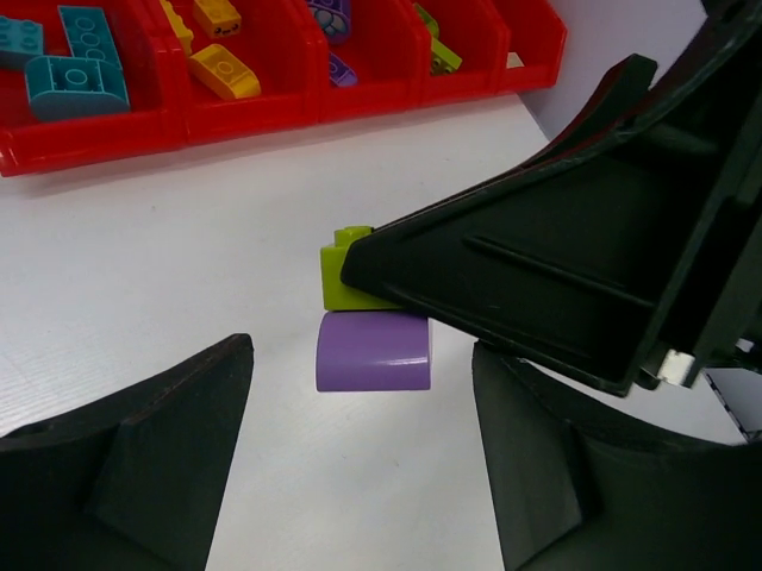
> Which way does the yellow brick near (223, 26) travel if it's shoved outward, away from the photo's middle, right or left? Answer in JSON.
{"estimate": "left"}
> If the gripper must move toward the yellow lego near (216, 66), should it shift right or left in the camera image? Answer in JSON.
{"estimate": "left"}
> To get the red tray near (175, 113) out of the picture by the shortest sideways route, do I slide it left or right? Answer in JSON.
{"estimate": "left"}
